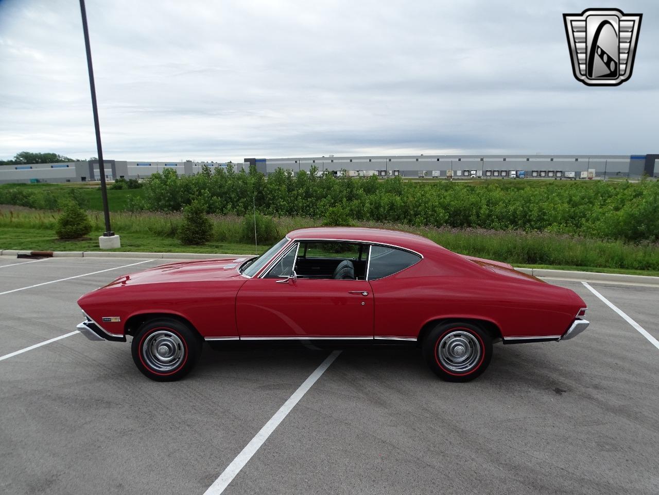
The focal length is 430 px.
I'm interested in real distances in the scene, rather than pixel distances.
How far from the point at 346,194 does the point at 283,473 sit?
26.6 metres

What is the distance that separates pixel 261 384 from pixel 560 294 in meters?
3.18

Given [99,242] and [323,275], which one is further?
[99,242]

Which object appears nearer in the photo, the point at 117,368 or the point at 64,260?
the point at 117,368

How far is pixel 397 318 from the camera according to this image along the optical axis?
169 inches

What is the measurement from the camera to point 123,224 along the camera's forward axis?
755 inches

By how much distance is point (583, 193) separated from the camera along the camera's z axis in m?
31.1

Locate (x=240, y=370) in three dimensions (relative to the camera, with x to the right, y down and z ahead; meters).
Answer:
(-0.99, 1.36, 4.76)

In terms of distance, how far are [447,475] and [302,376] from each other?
6.32ft

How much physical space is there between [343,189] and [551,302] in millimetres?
25570

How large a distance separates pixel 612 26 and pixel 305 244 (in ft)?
32.1

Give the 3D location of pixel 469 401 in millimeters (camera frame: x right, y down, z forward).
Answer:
(1334, 1461, 4074)

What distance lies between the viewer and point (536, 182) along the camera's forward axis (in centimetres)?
5203

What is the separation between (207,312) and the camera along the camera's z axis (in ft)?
14.1

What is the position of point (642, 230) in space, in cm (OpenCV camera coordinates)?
(1053, -58, 1440)

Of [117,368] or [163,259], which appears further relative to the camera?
[163,259]

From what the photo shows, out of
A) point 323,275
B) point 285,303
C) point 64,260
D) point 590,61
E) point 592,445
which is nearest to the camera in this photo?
point 592,445

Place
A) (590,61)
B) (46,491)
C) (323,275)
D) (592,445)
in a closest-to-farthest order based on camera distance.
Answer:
(46,491)
(592,445)
(323,275)
(590,61)

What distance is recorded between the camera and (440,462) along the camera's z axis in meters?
3.17

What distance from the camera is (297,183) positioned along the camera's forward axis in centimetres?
2867

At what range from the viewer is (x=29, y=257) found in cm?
1320

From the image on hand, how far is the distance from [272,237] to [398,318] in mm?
12147

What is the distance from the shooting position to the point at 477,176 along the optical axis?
231 ft
